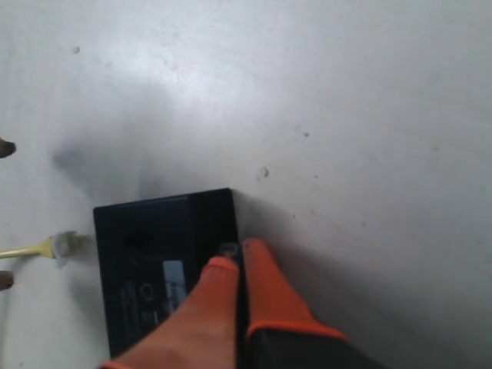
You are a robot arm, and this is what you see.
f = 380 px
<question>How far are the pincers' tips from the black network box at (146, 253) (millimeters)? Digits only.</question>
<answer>33</answer>
